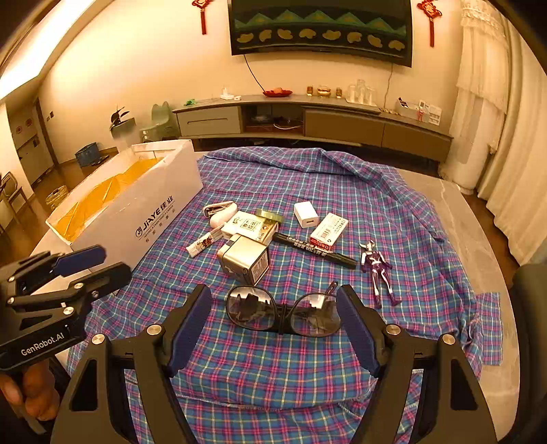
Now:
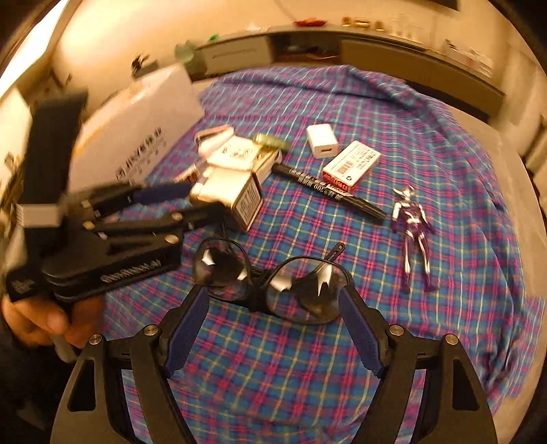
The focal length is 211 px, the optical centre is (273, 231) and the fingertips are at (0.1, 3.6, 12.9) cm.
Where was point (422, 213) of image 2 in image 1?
[381, 257]
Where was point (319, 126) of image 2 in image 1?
[303, 203]
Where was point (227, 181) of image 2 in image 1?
[246, 246]
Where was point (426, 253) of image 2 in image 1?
[388, 282]
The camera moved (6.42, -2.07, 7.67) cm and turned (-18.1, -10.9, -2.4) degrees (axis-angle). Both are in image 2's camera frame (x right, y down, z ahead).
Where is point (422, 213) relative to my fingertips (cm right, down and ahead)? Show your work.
Same point in image 1: (381, 257)
Lens distortion: too large to triangulate
Depth ≈ 17.5 cm
Right of the camera ≈ 15.2 cm
Down from the camera ≈ -1.8 cm
Offset = (right, down, depth) - fingertips = (15.2, -1.8, 17.5) - (0.1, 3.6, 12.9) = (15.1, -5.4, 4.6) cm
Between the fingers? no
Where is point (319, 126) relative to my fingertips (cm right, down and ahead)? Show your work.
Same point in image 1: (303, 203)
Lens distortion: too large to triangulate
Depth ≈ 24.1 cm
Right of the camera ≈ 5.8 cm
Down from the camera ≈ -13.5 cm
Offset = (right, down, depth) - fingertips = (5.8, -13.5, 24.1) - (0.1, 3.6, 12.9) = (5.7, -17.1, 11.2) cm
Between the fingers? no
